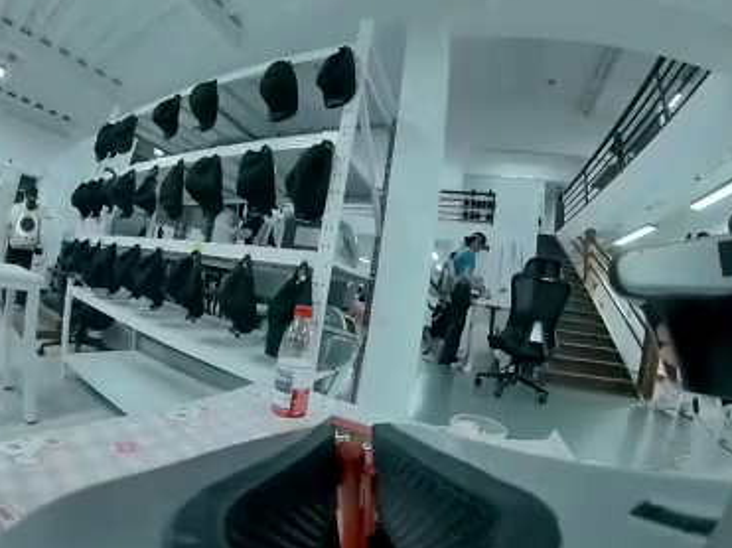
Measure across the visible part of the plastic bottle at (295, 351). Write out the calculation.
True span ~ 19.0 cm
Opposite edges: (290, 417), (299, 307)
Span in the image = sqrt((299 - 290)**2 + (417 - 307)**2) = 110 px
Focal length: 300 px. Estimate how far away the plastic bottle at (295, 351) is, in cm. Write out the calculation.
Distance = focal length * true span / span in the image = 300 * 19.0 / 110 = 51.8 cm
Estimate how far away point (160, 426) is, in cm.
39.5
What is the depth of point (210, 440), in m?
0.395
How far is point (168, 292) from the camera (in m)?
1.046
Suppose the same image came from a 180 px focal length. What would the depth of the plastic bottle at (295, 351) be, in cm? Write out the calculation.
Distance = focal length * true span / span in the image = 180 * 19.0 / 110 = 31.1 cm
